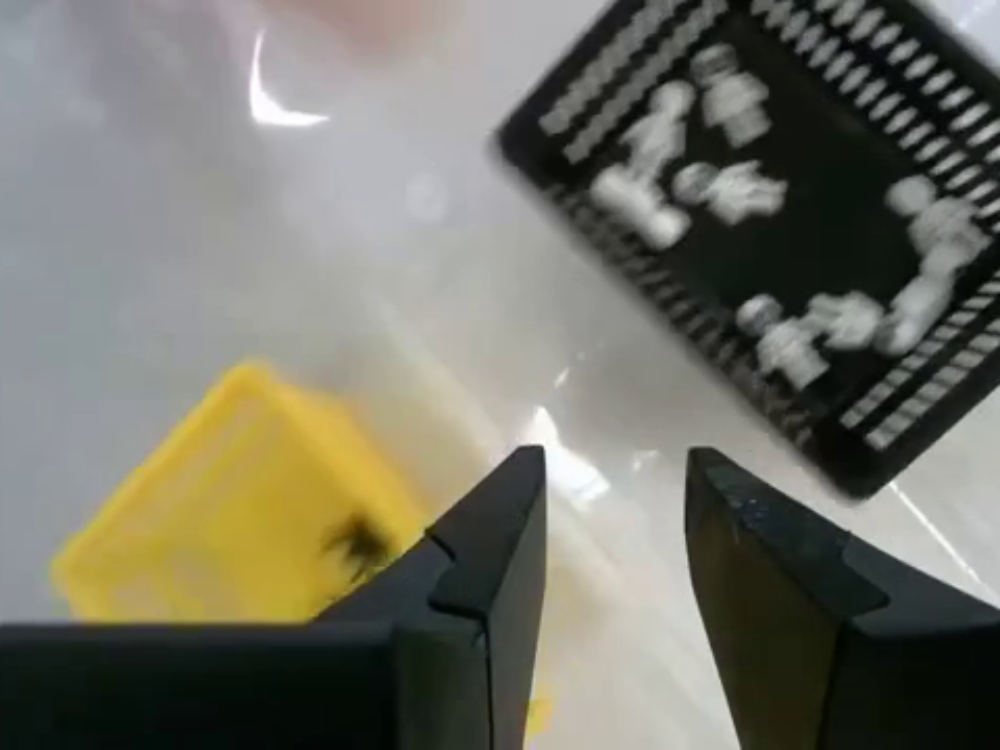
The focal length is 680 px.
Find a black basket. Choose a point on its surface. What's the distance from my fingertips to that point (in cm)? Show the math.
Where the fingertips would meet: at (631, 489), depth ~ 10.9 cm
Black basket: at (819, 230), depth ~ 23.9 cm
Ahead = object depth - fingertip depth = 23.9 - 10.9 = 13.0 cm
Right of the fingertips ~ 7.9 cm
Down from the fingertips ~ -6.9 cm
Straight-line distance = sqrt(ahead**2 + right**2 + down**2) = sqrt(13.0**2 + 7.9**2 + (-6.9)**2) = 16.7 cm
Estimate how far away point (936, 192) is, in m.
0.228
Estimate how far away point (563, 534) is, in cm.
26.5
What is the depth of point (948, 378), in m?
0.201
